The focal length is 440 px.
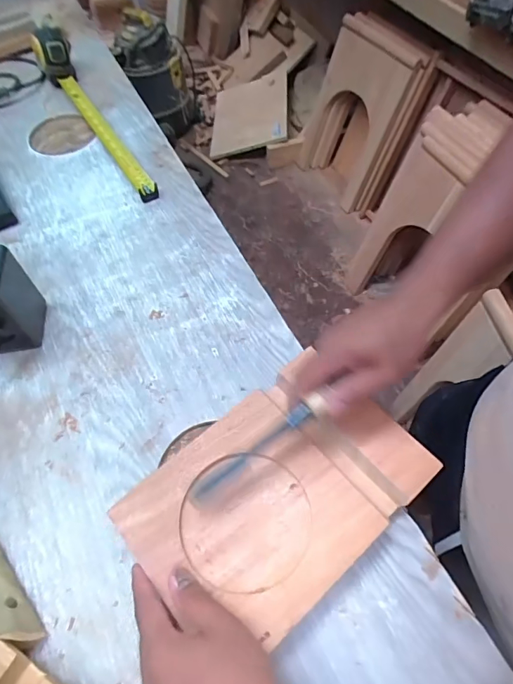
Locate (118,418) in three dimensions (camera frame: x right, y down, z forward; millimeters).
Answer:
(-146, 81, 470)

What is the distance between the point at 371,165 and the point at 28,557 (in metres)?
1.84

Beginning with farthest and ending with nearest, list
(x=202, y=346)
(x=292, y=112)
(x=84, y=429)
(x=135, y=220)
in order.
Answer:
(x=292, y=112) → (x=135, y=220) → (x=202, y=346) → (x=84, y=429)

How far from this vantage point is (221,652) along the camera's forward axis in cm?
30.4

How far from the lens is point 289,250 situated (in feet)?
5.81

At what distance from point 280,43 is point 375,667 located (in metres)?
2.84

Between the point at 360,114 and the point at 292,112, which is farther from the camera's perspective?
the point at 292,112

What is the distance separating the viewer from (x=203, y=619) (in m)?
0.32

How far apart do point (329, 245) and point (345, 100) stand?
57.2 centimetres

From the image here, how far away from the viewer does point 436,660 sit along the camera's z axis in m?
0.36

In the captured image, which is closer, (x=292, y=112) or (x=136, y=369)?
(x=136, y=369)

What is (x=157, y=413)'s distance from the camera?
18.62 inches

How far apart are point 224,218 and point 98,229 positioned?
138.7 centimetres

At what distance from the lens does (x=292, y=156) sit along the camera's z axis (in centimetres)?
202.2

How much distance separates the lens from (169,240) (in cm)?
60.0

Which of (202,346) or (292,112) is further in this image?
(292,112)

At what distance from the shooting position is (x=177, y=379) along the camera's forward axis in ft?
1.61

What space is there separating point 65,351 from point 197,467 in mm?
226

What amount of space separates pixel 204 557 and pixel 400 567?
0.17m

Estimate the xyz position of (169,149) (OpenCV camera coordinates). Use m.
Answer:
(-0.140, -0.308, 0.709)

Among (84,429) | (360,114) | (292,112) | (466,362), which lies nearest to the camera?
(84,429)

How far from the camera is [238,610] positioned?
348mm

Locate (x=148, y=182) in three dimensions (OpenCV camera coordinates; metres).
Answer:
(-0.156, -0.230, 0.641)
